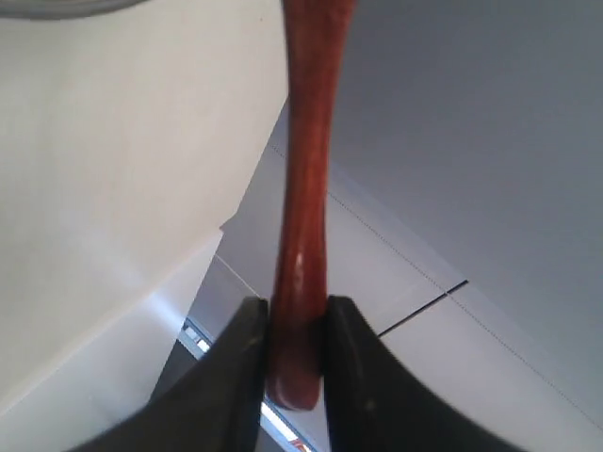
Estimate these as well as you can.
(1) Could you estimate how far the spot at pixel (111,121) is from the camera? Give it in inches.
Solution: 10
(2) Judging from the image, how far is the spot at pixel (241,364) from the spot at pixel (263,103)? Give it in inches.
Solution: 15
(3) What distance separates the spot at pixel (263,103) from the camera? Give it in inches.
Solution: 17
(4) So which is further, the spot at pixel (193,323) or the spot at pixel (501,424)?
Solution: spot at pixel (193,323)
